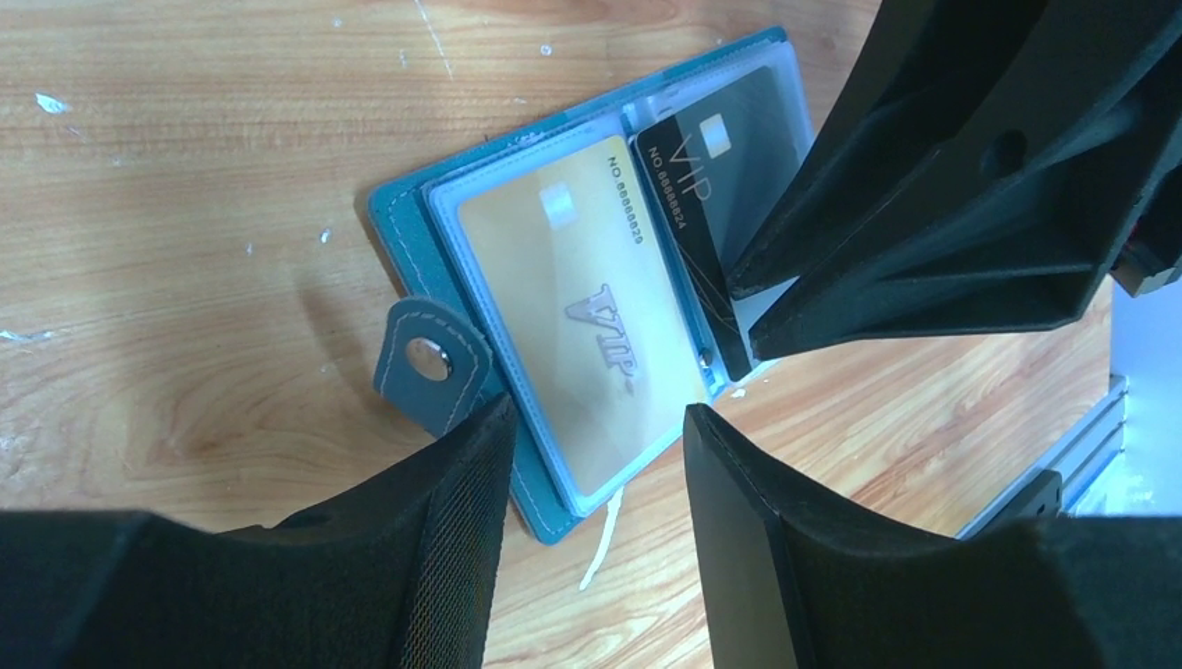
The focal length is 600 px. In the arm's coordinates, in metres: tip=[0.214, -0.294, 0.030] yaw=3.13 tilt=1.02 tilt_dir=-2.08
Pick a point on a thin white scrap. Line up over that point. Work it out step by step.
Thin white scrap: pixel (618, 498)
Going straight down, the gripper lands at: (568, 408)
Error right in the picture ≈ 0.027 m
Error up in the picture ≈ -0.032 m
Picture right, in the arm's axes = (cos(yaw), sin(yaw)) = (cos(3.13), sin(3.13)) = (-1.000, 0.012)
Picture up, in the arm's axes = (-sin(yaw), cos(yaw)) = (-0.012, -1.000)
Move = error right × picture right + error up × picture up = 0.027 × (-1.000, 0.012) + (-0.032) × (-0.012, -1.000) = (-0.027, 0.032) m
Target = tip + move = (0.214, -0.294) + (-0.027, 0.032) = (0.187, -0.262) m
Distance to move = √((-0.027)² + 0.032²) = 0.042 m
Lined up already (within 0.02 m)? 0.042 ≥ 0.02, so no
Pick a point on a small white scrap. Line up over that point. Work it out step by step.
Small white scrap: pixel (55, 108)
Going straight down, the gripper lands at: (568, 408)
Error right in the picture ≈ -0.103 m
Error up in the picture ≈ 0.058 m
Picture right, in the arm's axes = (cos(yaw), sin(yaw)) = (cos(3.13), sin(3.13)) = (-1.000, 0.012)
Picture up, in the arm's axes = (-sin(yaw), cos(yaw)) = (-0.012, -1.000)
Move = error right × picture right + error up × picture up = -0.103 × (-1.000, 0.012) + 0.058 × (-0.012, -1.000) = (0.102, -0.059) m
Target = tip + move = (0.214, -0.294) + (0.102, -0.059) = (0.316, -0.353) m
Distance to move = √(0.102² + (-0.059)²) = 0.118 m
Lined up already (within 0.02 m)? 0.118 ≥ 0.02, so no
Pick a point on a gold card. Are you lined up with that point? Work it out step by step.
Gold card: pixel (559, 226)
Going straight down, the gripper lands at: (568, 408)
Error right in the picture ≈ -0.006 m
Error up in the picture ≈ 0.048 m
Picture right, in the arm's axes = (cos(yaw), sin(yaw)) = (cos(3.13), sin(3.13)) = (-1.000, 0.012)
Picture up, in the arm's axes = (-sin(yaw), cos(yaw)) = (-0.012, -1.000)
Move = error right × picture right + error up × picture up = -0.006 × (-1.000, 0.012) + 0.048 × (-0.012, -1.000) = (0.005, -0.048) m
Target = tip + move = (0.214, -0.294) + (0.005, -0.048) = (0.219, -0.342) m
Distance to move = √(0.005² + (-0.048)²) = 0.048 m
Lined up (within 0.02 m)? 0.048 ≥ 0.02, so no
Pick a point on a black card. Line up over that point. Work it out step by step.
Black card: pixel (715, 154)
Going straight down, the gripper lands at: (568, 408)
Error right in the picture ≈ 0.046 m
Error up in the picture ≈ 0.075 m
Picture right, in the arm's axes = (cos(yaw), sin(yaw)) = (cos(3.13), sin(3.13)) = (-1.000, 0.012)
Picture up, in the arm's axes = (-sin(yaw), cos(yaw)) = (-0.012, -1.000)
Move = error right × picture right + error up × picture up = 0.046 × (-1.000, 0.012) + 0.075 × (-0.012, -1.000) = (-0.047, -0.074) m
Target = tip + move = (0.214, -0.294) + (-0.047, -0.074) = (0.167, -0.368) m
Distance to move = √((-0.047)² + (-0.074)²) = 0.088 m
Lined up already (within 0.02 m)? 0.088 ≥ 0.02, so no
